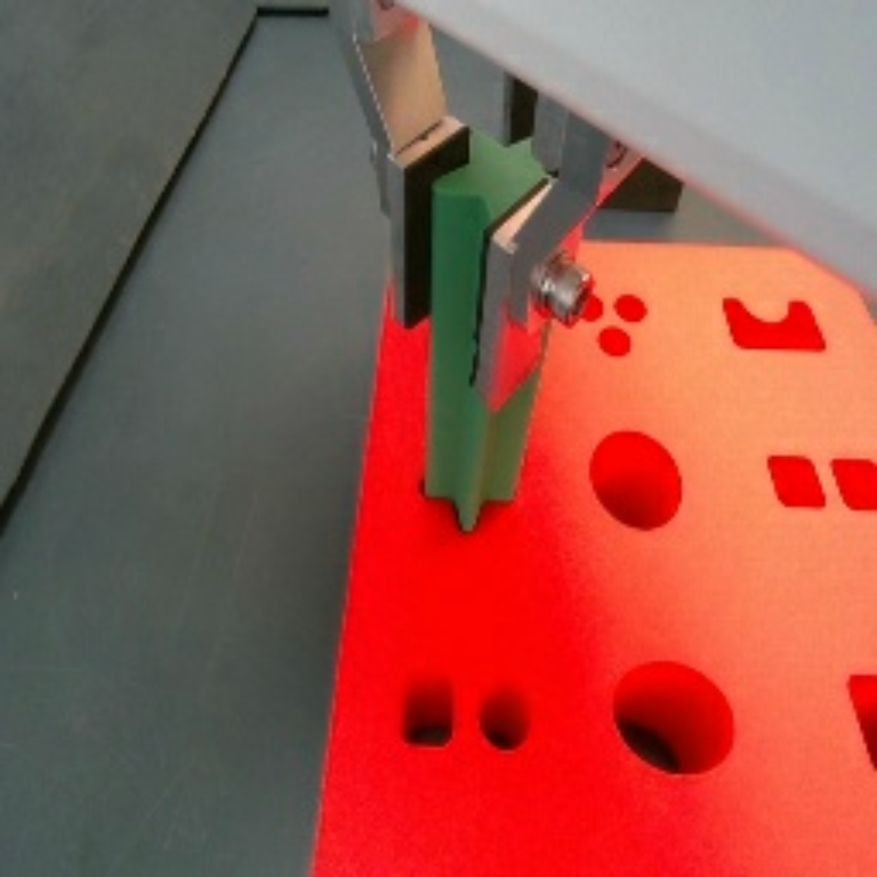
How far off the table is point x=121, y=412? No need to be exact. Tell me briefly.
Its height is 0.00 m.
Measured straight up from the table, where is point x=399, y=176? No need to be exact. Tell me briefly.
It's 0.15 m up.
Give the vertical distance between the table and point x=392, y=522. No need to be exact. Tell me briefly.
Its height is 0.05 m.
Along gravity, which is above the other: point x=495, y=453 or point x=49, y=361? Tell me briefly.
It's point x=495, y=453.
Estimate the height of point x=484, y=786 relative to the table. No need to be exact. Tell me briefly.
Its height is 0.05 m.
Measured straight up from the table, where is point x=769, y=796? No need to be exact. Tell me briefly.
It's 0.05 m up.
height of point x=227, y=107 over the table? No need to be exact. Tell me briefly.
Its height is 0.00 m.
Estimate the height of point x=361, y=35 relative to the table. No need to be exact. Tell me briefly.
It's 0.17 m up.
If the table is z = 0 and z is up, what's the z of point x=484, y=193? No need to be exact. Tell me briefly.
It's 0.14 m up.
